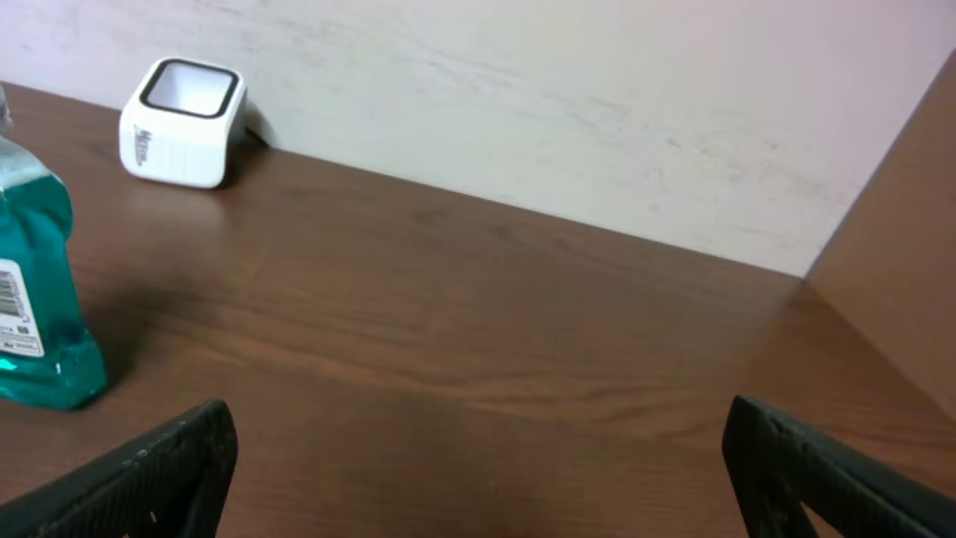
the bottle located at (x=51, y=359) lateral displacement = 197 mm left
depth reading for the bottle located at (x=51, y=359) = 223 mm
